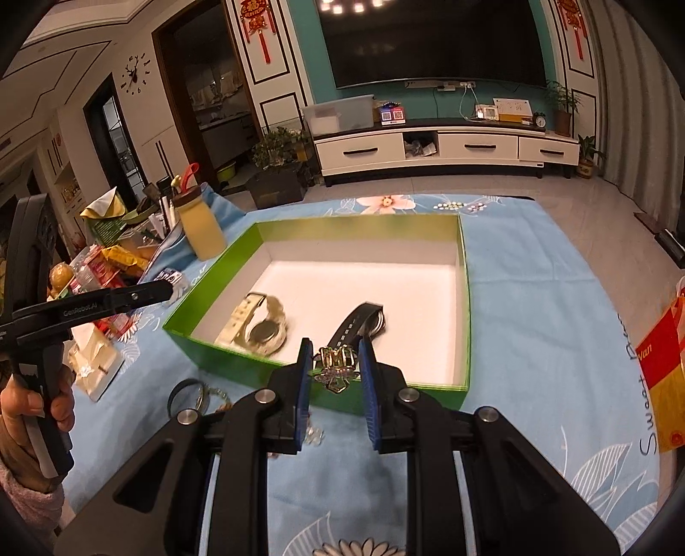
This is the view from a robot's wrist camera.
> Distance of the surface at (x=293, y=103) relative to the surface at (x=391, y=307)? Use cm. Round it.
They're about 204 centimeters apart.
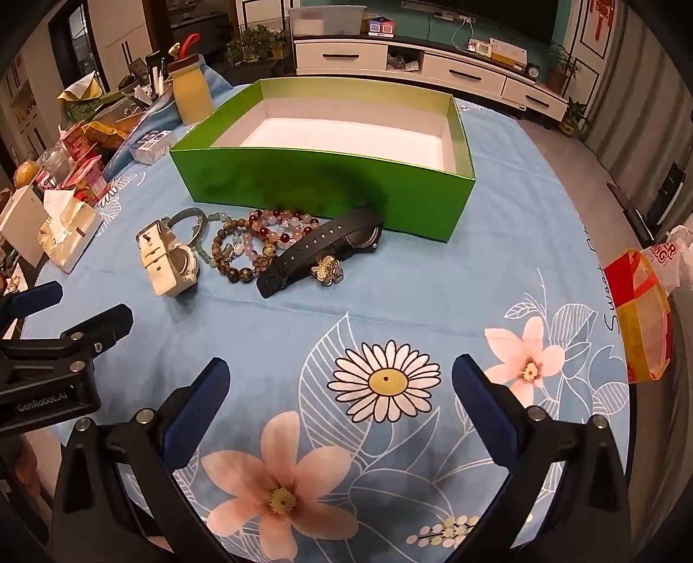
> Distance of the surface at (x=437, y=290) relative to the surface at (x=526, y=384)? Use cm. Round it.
They're about 11 centimeters apart.
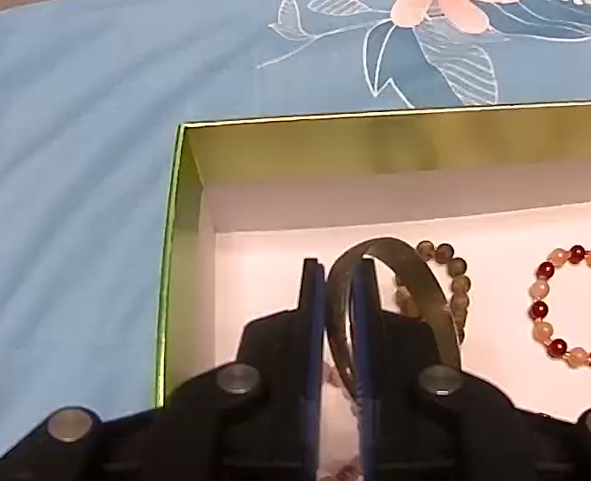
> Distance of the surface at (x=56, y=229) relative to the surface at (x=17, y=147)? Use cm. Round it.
They're about 6 centimeters apart.
